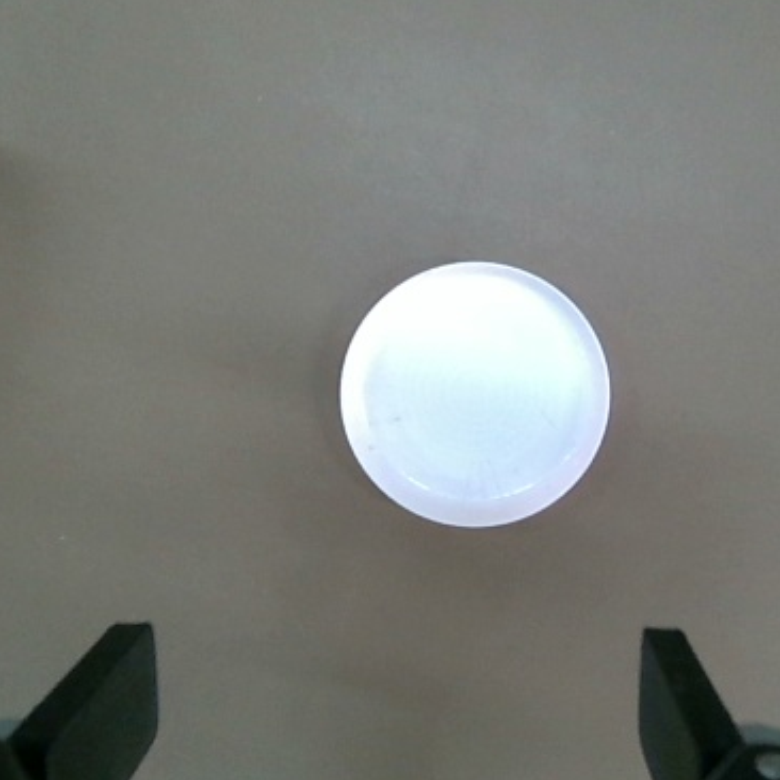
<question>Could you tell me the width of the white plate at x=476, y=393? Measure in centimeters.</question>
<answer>About 18.7 cm</answer>
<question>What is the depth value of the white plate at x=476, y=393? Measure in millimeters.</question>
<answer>About 576 mm</answer>
